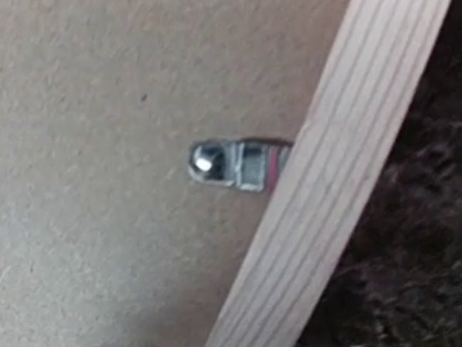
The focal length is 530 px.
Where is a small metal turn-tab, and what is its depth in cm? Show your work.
Pixel: (237, 164)
Endpoints: (188, 165), (284, 165)
Size in the image = 284 - 188 = 96 px
Physical size ~ 1.9 cm
Distance = focal length * physical size / size in the image = 530 * 1.9 / 96 = 10.5 cm
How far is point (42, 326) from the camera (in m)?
0.13
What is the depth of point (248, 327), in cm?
10.7
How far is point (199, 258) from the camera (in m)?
0.11
